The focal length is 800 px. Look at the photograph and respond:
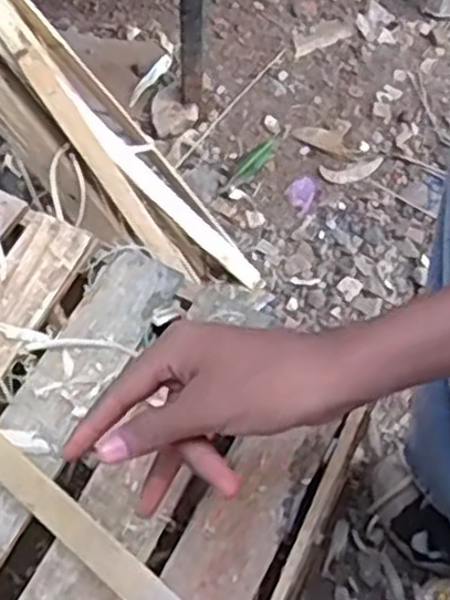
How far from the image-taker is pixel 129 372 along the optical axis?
0.43m

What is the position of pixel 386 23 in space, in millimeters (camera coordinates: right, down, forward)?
(248, -422, 1167)

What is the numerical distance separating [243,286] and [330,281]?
107 mm

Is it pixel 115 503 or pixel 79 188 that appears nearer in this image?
pixel 115 503

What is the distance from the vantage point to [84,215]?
85.6 cm

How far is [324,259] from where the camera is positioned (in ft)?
3.31

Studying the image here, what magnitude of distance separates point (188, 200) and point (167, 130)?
0.20m

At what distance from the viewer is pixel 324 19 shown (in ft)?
3.87

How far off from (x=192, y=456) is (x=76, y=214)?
18.82 inches

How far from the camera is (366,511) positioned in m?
0.88

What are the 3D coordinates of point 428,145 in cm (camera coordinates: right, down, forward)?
(28.5, -21.5, 108.7)

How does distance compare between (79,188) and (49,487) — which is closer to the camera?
(49,487)

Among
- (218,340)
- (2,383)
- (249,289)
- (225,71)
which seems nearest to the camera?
(218,340)

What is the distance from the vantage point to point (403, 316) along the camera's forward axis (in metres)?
0.40

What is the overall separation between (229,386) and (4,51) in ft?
1.59

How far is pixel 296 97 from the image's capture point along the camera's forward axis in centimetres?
112.9

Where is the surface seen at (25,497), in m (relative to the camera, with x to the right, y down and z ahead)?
(-0.124, 0.121, 0.545)

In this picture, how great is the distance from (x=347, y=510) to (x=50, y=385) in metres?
0.41

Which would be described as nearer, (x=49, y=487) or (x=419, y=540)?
(x=49, y=487)

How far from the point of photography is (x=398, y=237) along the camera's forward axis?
39.81 inches

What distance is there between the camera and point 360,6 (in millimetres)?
1186

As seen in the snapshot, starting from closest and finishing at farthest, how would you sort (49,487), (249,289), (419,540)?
(49,487)
(419,540)
(249,289)

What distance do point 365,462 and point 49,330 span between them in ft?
1.40
